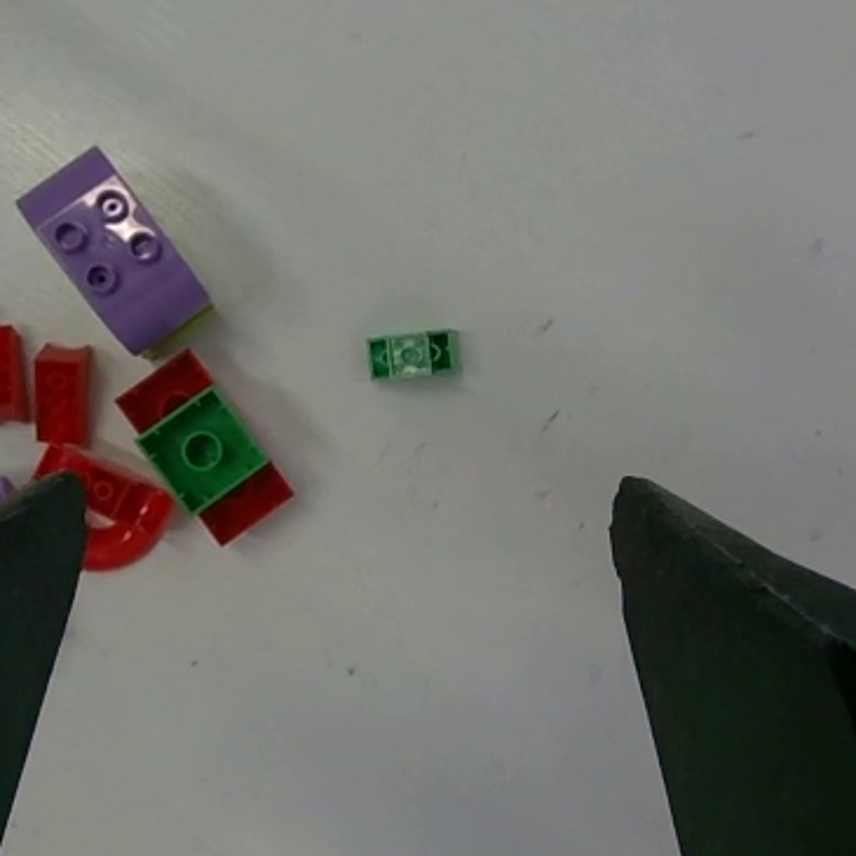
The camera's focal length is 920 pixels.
With the camera's leftward direction counted as positive, is the sideways correction the gripper needs to line up with the small green brick @ (200, 446) negative or positive?

positive

If this photo were printed as a transparency, would the small green brick @ (200, 446) appear on the right or left when viewed face-down?

right

If only the right half of the picture were kept, would the purple brick @ (85, 212) be cropped out?

yes

If the photo were flipped upside down, which of the purple brick @ (85, 212) or the small green brick @ (200, 446) would end up nearer the bottom edge?

the purple brick

